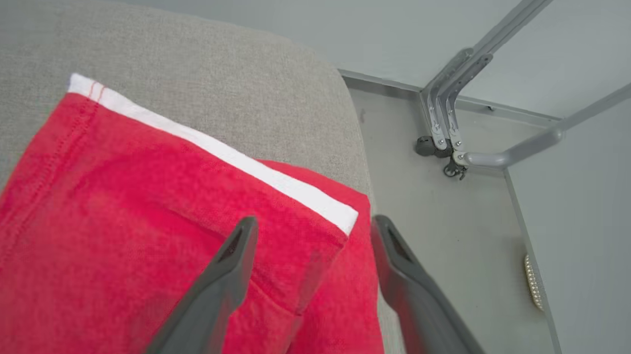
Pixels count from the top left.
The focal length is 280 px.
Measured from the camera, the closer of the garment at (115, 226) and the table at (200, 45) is the garment.
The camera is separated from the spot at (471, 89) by 866 mm.
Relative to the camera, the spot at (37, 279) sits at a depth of 150 mm.
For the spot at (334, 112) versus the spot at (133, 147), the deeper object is the spot at (334, 112).
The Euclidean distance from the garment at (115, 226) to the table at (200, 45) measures 200 mm.
